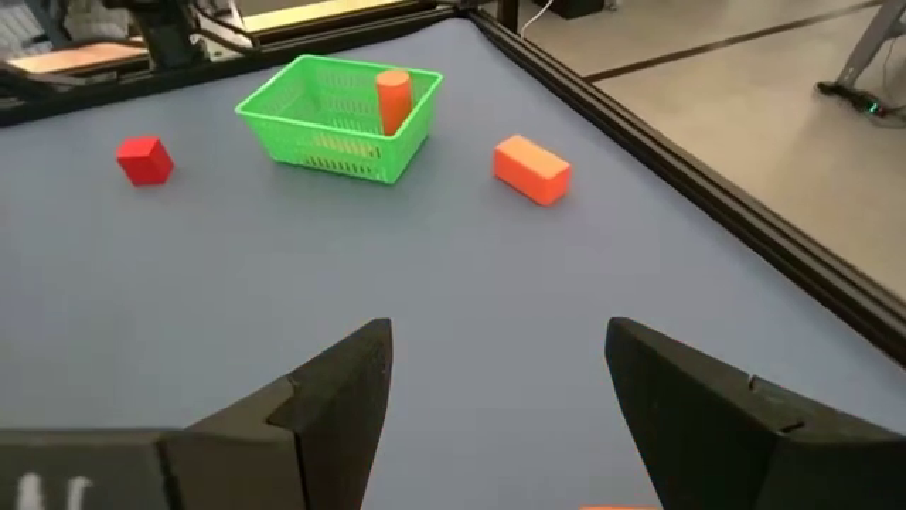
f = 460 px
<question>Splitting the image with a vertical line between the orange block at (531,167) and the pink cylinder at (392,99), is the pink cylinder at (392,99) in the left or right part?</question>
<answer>Left</answer>
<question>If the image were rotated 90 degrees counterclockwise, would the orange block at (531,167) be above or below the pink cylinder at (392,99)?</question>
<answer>Above</answer>
